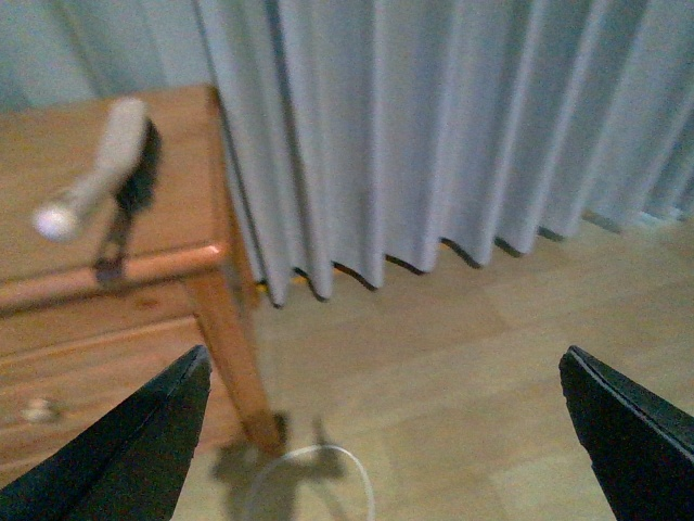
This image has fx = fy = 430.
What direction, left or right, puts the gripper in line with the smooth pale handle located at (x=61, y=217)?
The smooth pale handle located at (x=61, y=217)? left.
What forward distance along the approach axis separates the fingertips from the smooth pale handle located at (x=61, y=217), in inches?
6.4 inches.
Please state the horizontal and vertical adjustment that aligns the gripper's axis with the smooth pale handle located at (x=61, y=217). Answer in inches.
Move the gripper 7.2 inches to the left and 1.4 inches down.
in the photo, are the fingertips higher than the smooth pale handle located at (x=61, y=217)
No.
